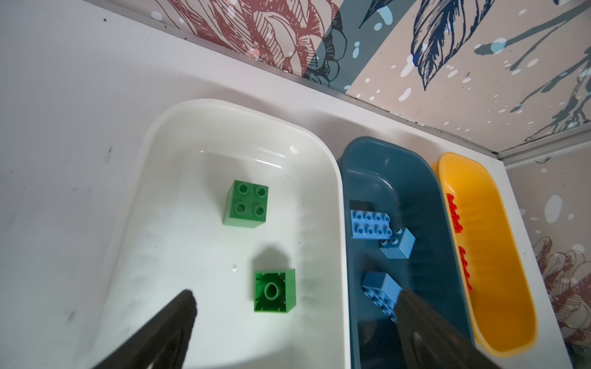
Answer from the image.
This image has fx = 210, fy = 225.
How much jaw opening does the green brick at [274, 282] require?
Answer:
Approximately 37 mm.
At what distance from the camera does the dark blue tub at [391, 182] appear?
Answer:
Approximately 316 mm.
For the log: distance between the white container at [212, 142] and the dark blue tub at [391, 182]?
Answer:
Approximately 256 mm.
